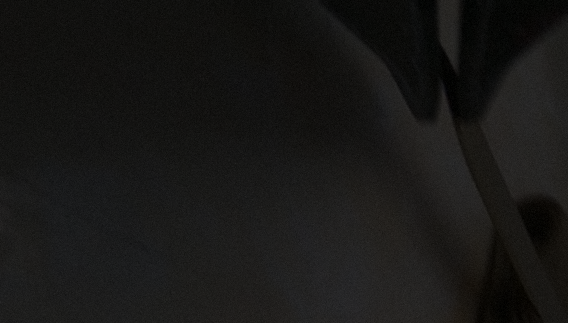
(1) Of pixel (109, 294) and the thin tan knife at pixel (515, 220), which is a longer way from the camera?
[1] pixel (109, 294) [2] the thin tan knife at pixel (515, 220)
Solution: [2]
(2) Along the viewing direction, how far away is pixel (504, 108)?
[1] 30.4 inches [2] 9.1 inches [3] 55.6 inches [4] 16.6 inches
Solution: [2]
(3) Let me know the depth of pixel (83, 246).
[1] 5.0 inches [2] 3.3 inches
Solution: [2]
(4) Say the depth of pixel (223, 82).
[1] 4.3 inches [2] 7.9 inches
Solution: [1]
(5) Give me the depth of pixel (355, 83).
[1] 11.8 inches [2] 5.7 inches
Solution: [2]
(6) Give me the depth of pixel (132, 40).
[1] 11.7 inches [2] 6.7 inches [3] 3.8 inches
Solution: [3]
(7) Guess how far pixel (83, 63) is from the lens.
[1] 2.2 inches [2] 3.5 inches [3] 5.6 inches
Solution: [2]
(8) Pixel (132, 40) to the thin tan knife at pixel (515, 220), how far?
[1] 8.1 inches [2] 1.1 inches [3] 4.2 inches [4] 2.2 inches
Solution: [3]
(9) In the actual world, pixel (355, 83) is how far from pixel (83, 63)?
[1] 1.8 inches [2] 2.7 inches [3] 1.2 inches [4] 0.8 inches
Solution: [2]
